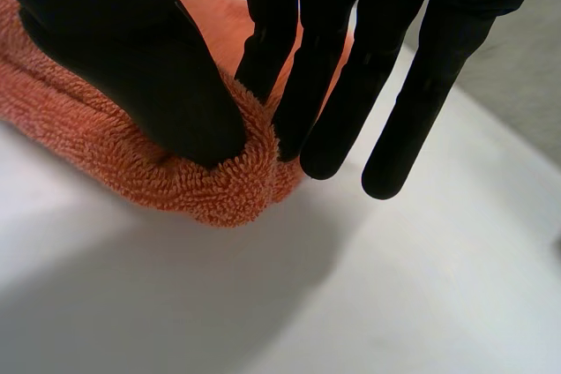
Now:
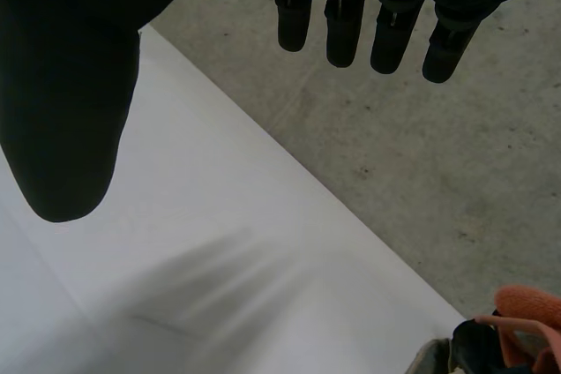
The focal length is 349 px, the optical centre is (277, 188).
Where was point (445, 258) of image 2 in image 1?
out of view
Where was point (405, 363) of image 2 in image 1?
[555, 231]
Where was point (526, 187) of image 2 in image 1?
out of view
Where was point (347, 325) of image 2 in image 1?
[493, 190]
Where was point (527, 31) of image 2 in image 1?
out of view
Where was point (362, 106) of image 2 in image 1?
out of view
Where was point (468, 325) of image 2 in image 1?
out of view
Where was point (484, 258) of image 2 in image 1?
out of view
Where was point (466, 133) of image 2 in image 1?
out of view
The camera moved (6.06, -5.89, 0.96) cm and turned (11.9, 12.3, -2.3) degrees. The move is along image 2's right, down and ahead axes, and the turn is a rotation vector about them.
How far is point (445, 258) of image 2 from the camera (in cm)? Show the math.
Same point in image 1: out of view, so can't triangulate
Depth ≈ 62.0 cm
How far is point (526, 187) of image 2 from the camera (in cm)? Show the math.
Same point in image 1: out of view, so can't triangulate
Depth ≈ 55.6 cm
